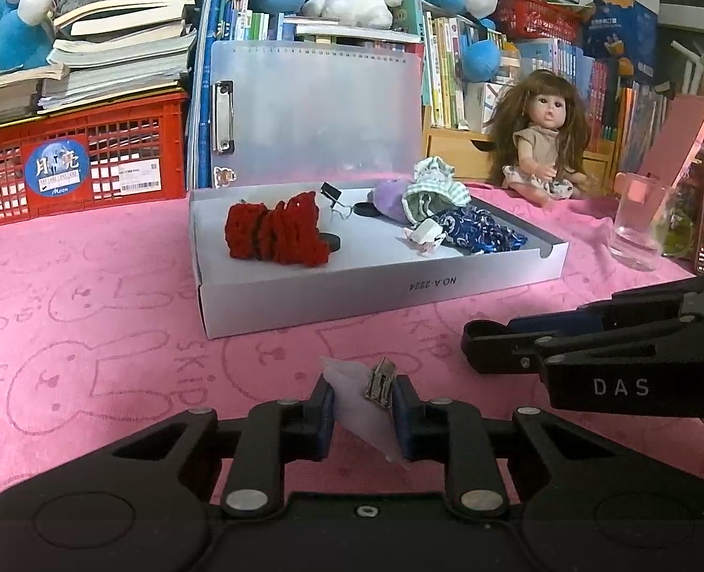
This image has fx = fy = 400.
**Estimate depth: pixel x=84, y=194. Measure in centimeters. Return JSON.**
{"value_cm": 44.9}

**Say the depth of pixel x=173, y=345. Measure in centimeters. Return JSON.**
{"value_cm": 21.6}

**Could you work out the distance between pixel x=605, y=567 and pixel x=173, y=345? Measure in centimeters. Return JSON.**
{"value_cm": 22.7}

**When you look at this picture and think about how far things are from the camera, which would you say is nearer, pixel x=75, y=108 or pixel x=605, y=567? Return JSON.**
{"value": "pixel x=605, y=567"}

**Work out how far pixel x=467, y=449 is from pixel x=84, y=194. Measure in centimeters. Return JSON.**
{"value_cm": 56.4}

